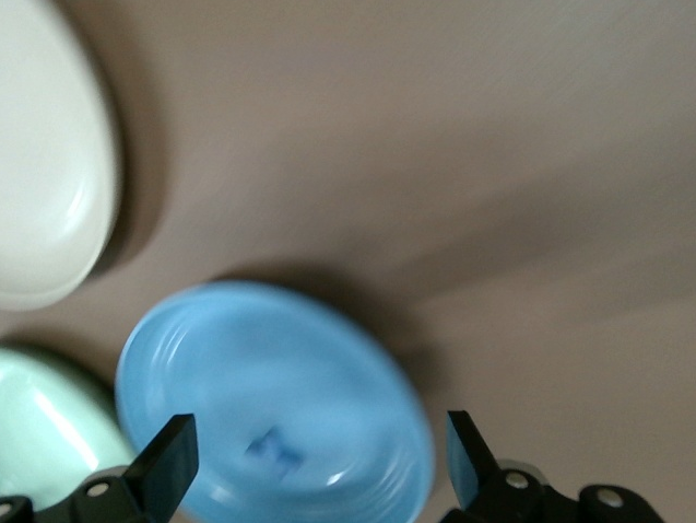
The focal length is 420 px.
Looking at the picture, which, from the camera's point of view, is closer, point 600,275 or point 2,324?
point 600,275

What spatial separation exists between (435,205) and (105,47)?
0.617 ft

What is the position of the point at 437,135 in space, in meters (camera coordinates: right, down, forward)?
(0.040, -0.057, 0.191)

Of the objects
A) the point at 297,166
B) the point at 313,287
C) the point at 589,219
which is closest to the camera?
the point at 589,219

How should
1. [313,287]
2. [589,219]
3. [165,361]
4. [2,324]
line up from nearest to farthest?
[589,219]
[313,287]
[165,361]
[2,324]

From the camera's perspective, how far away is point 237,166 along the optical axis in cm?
22.4

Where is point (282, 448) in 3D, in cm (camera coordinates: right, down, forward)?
(-4.2, 11.9, 26.9)

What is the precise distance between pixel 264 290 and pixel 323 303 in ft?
0.118

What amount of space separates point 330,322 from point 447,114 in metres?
0.115

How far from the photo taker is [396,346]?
0.772 ft

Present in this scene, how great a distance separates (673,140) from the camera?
0.168 metres

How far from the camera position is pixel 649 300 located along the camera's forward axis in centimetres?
19.2

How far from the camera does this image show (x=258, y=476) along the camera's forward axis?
0.283m

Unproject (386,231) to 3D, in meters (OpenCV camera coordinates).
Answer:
(0.019, -0.015, 0.214)

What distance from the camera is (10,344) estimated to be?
0.328 m

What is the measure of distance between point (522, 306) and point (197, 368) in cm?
19.4

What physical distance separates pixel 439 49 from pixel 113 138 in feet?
0.567

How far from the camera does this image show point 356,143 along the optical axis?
20.2 cm

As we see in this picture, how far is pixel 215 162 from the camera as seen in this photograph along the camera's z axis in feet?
0.742

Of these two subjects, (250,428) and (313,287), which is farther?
(250,428)

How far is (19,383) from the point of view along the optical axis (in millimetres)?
303

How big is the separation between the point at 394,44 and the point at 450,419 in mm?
153

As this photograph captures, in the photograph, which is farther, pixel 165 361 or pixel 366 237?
pixel 165 361
